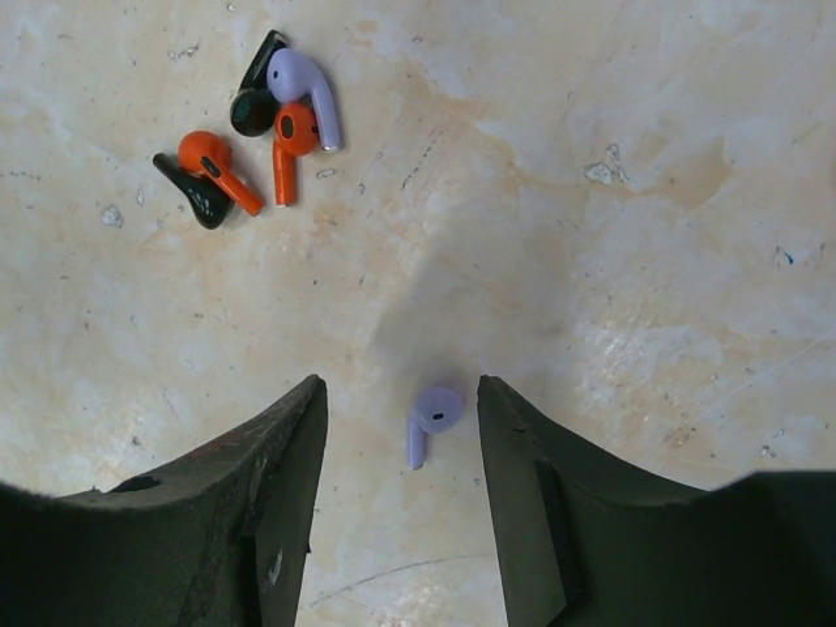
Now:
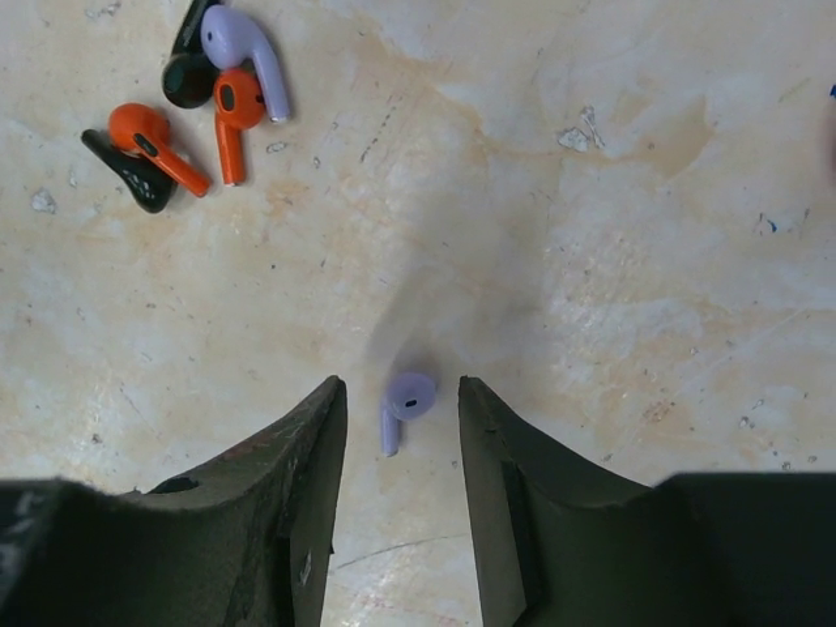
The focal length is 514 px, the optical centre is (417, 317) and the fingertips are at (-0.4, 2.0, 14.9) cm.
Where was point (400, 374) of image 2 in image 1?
[428, 388]
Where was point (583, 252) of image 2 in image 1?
[607, 278]
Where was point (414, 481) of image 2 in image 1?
[437, 497]
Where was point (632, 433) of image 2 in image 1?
[653, 457]
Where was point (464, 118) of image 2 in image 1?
[498, 151]
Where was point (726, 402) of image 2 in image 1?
[747, 430]
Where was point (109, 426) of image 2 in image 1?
[148, 429]
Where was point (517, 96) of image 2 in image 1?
[548, 133]
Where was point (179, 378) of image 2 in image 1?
[219, 385]
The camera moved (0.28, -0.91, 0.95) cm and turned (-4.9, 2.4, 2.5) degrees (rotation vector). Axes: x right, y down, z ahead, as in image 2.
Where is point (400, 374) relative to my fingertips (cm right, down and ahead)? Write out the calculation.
Same point in image 1: (428, 388)
Lens distortion: small
With the camera's turn undone = (428, 388) rotated by (4.9, -2.4, -2.5) degrees = (409, 344)
Disparity in y = 344 - 374 = -30 px
Pixels from centre = 344 - 317 = 27 px
Depth = (focal length × move down - pixels from centre × move ahead) / disparity = (514 × (-0.91) - 27 × 0.95) / (-30) = (-467.74 - 25.65) / (-30) = -493.39 / (-30) = 16.4 cm
Right of the camera = (x - centre x) × depth / focal length = (400 - 417) × 16.4 / 514 = -0.5 cm
Down from the camera = (y - centre y) × depth / focal length = (374 - 317) × 16.4 / 514 = 1.8 cm
Offset = (right, down, depth) - fingertips = (-0.5, 1.8, 16.4) - (-0.4, 2.0, 14.9) = (-0.1, -0.2, 1.5) cm
If I closed now, would that point be between the fingertips? maybe
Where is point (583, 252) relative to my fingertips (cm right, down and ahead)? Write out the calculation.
Same point in image 1: (607, 278)
Lens distortion: small
With the camera's turn undone = (607, 278) rotated by (4.9, -2.4, -2.5) degrees = (582, 226)
Disparity in y = 226 - 252 = -26 px
Pixels from centre = 226 - 317 = -91 px
Depth = (focal length × move down - pixels from centre × move ahead) / disparity = (514 × (-0.91) - (-91) × 0.95) / (-26) = (-467.74 - (-86.45)) / (-26) = -381.29 / (-26) = 14.7 cm
Right of the camera = (x - centre x) × depth / focal length = (583 - 417) × 14.7 / 514 = 4.7 cm
Down from the camera = (y - centre y) × depth / focal length = (252 - 317) × 14.7 / 514 = -1.9 cm
Offset = (right, down, depth) - fingertips = (4.7, -1.9, 14.7) - (-0.4, 2.0, 14.9) = (5.1, -3.9, -0.2) cm
If I closed now, would that point be between the fingertips? no
